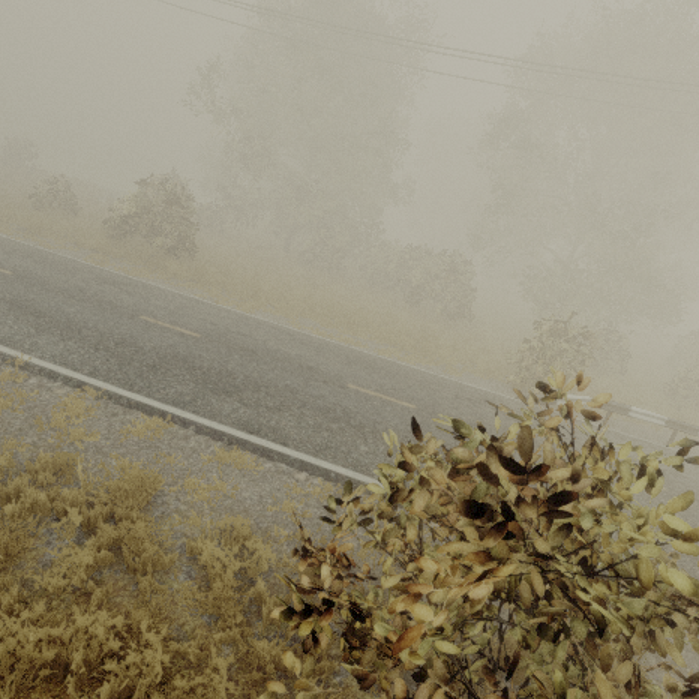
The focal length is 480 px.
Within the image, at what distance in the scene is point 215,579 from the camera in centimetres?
530

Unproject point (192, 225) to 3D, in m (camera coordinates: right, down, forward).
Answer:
(-6.72, -5.34, 20.64)

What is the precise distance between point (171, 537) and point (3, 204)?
77.4ft

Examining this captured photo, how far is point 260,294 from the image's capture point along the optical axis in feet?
61.4

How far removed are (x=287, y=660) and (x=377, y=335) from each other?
14397 millimetres

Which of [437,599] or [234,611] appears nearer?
[437,599]

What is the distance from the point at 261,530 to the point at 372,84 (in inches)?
960

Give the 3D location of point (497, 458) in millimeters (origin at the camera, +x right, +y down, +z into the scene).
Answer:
(824, 602, 2670)

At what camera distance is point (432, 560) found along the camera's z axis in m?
2.90

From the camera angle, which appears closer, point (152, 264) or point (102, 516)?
point (102, 516)

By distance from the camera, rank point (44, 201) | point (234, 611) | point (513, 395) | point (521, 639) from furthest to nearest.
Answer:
point (44, 201) → point (513, 395) → point (234, 611) → point (521, 639)

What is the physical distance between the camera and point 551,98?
23.6 metres

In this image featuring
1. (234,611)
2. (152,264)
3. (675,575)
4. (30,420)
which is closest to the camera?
(675,575)

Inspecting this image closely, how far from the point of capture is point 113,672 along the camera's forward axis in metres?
4.66

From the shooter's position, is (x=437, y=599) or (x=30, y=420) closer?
(x=437, y=599)

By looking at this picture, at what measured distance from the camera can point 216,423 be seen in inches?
347

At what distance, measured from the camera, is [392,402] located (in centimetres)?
1157

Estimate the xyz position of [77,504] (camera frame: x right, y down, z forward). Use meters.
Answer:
(-3.46, 1.97, 6.16)

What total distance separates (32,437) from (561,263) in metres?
27.2

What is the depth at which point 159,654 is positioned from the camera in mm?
4235

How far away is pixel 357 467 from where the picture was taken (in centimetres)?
861
